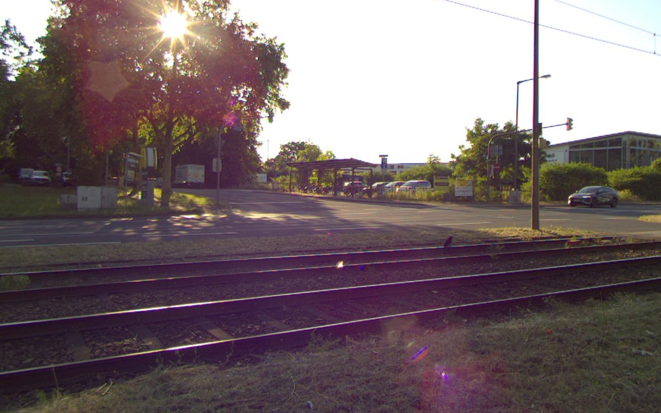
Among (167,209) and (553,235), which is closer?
(553,235)

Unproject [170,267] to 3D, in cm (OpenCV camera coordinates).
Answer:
(-286, 104, 917)

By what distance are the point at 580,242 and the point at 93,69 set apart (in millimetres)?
25619

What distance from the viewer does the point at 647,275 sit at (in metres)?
8.82

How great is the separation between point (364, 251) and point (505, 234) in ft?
19.0

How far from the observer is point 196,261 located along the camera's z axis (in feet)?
31.3

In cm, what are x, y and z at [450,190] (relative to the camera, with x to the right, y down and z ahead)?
(1011, -135, 4512)

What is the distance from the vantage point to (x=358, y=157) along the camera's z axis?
163 feet

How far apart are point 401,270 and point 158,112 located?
3234 centimetres

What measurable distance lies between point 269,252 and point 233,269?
179 centimetres

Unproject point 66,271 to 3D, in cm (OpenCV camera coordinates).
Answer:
(-432, 103, 830)

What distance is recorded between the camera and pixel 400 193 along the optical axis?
45.7 metres

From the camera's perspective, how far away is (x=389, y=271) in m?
9.00

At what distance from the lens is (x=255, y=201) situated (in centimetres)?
3739

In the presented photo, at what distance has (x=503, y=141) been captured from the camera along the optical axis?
45852 millimetres

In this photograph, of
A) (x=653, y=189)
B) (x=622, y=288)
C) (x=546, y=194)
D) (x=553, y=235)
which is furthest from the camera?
(x=653, y=189)

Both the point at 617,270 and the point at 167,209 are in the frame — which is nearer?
the point at 617,270

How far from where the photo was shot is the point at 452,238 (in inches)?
562

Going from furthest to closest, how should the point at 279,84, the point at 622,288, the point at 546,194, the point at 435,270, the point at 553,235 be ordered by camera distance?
1. the point at 546,194
2. the point at 279,84
3. the point at 553,235
4. the point at 435,270
5. the point at 622,288

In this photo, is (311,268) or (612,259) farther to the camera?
(612,259)

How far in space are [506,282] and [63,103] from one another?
122 ft

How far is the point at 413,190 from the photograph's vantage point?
45560 millimetres

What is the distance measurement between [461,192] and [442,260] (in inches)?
1427
